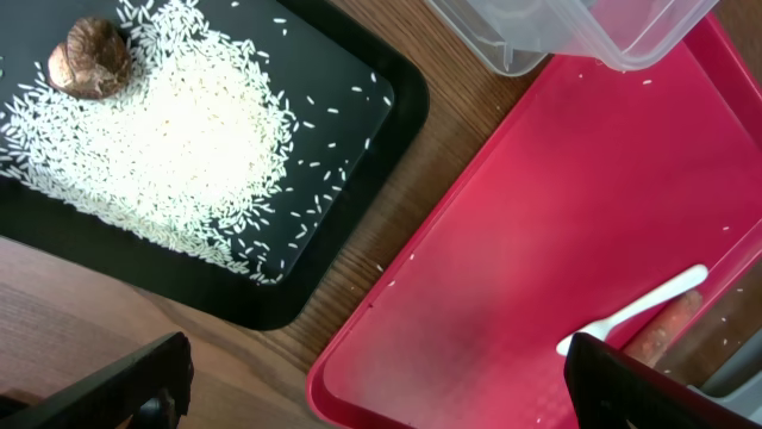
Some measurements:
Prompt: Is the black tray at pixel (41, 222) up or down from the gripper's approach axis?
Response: down

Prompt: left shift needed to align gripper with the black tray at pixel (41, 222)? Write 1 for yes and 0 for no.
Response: 1

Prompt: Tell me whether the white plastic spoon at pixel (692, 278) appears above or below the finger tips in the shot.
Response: above

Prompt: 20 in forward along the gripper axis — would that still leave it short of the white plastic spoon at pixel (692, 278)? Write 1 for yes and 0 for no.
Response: 0

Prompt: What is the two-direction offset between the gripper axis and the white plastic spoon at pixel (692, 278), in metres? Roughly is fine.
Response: right by 0.29 m, down by 0.14 m

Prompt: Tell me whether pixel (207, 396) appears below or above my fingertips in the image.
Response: below

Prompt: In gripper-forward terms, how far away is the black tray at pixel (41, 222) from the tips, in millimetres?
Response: 123 mm

